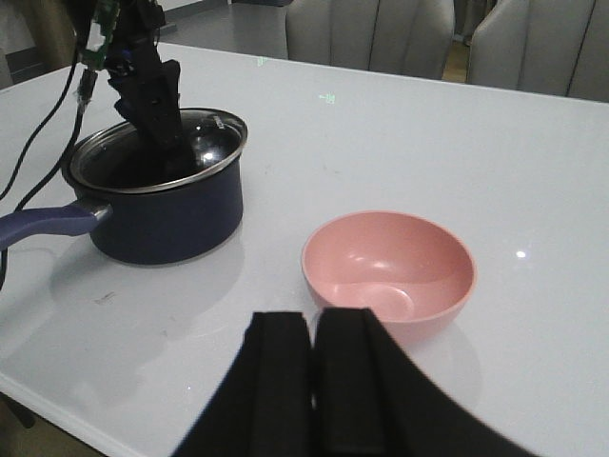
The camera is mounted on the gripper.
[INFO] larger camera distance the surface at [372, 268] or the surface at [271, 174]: The surface at [271, 174]
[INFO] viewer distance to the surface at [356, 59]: 136.1 centimetres
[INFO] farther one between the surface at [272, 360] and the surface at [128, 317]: The surface at [128, 317]
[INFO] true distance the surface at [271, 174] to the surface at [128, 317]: 26.6 centimetres
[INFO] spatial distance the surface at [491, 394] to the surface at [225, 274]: 24.5 centimetres
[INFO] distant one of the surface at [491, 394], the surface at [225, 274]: The surface at [225, 274]
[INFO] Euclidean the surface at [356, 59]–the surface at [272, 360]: 137.0 centimetres
